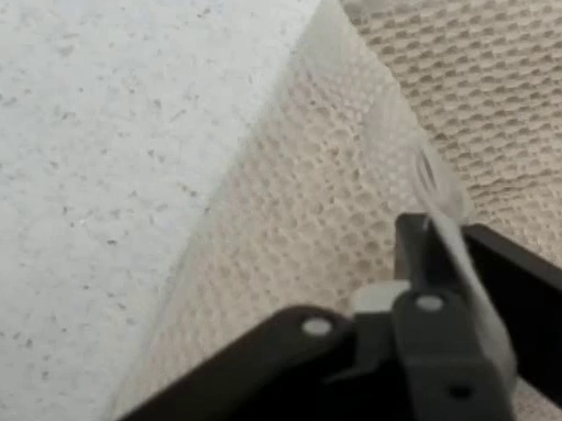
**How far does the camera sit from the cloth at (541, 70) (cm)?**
I'd say 24.4 cm.

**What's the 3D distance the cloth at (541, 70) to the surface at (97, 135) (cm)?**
Best guess: 13.8 cm.

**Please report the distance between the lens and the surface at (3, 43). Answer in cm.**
Depth: 23.6 cm.

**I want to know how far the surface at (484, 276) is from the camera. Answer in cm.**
About 15.4 cm from the camera.

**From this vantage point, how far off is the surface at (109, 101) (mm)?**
Somewhere near 244 mm.

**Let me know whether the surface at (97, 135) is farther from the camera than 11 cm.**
yes

